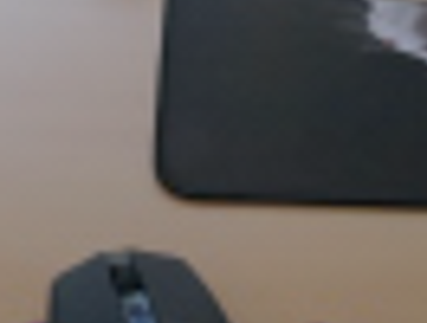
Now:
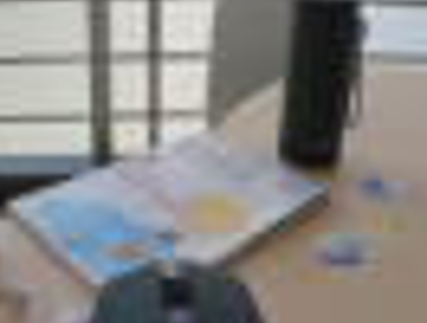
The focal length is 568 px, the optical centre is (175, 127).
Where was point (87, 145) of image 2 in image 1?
out of view
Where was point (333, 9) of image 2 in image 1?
out of view
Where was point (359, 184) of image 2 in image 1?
out of view
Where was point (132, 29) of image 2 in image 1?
out of view
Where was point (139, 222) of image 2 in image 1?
out of view
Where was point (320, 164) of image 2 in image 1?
out of view
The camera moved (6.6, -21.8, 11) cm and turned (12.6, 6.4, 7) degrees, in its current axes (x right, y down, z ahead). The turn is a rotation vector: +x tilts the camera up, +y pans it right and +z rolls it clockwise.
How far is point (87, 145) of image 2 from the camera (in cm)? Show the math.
In image 1: out of view, so can't triangulate
Estimated depth ≈ 195.9 cm
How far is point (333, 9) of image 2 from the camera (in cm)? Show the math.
In image 1: out of view, so can't triangulate
Estimated depth ≈ 60.6 cm
